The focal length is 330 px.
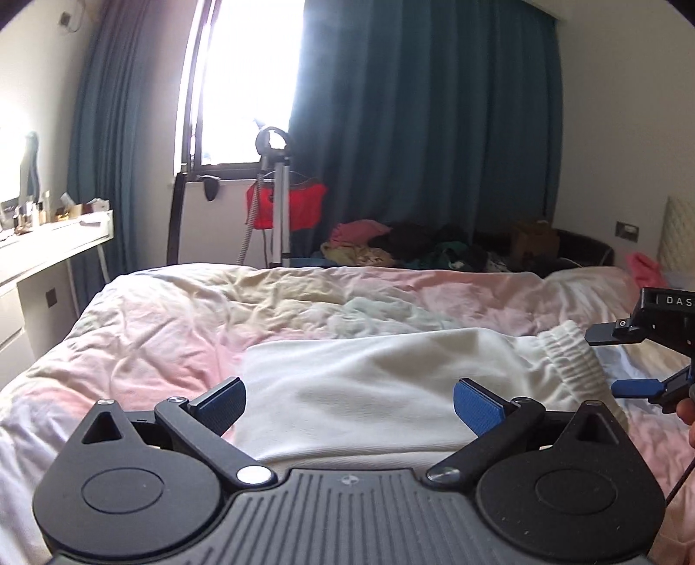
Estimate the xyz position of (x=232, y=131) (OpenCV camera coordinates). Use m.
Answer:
(-0.699, -1.010, 1.644)

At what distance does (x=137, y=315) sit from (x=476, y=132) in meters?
1.948

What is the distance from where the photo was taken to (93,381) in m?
0.307

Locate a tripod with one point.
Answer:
(278, 204)

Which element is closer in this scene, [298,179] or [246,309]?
[246,309]

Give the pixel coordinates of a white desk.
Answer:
[48, 248]

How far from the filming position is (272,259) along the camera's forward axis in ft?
4.584

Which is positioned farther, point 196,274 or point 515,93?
point 515,93

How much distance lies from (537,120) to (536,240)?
936mm

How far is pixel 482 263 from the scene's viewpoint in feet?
4.760

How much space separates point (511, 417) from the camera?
8.4 centimetres

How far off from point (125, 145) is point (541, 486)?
2.130m

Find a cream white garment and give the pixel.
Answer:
[382, 383]

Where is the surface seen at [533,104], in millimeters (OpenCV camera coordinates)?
(1252, -1352, 1657)

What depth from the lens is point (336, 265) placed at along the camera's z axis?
4.948 feet

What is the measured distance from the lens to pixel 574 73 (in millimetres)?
1436

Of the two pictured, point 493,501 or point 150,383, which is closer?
point 493,501

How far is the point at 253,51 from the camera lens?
143.5 cm

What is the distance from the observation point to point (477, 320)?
603 millimetres

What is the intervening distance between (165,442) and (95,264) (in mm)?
2118
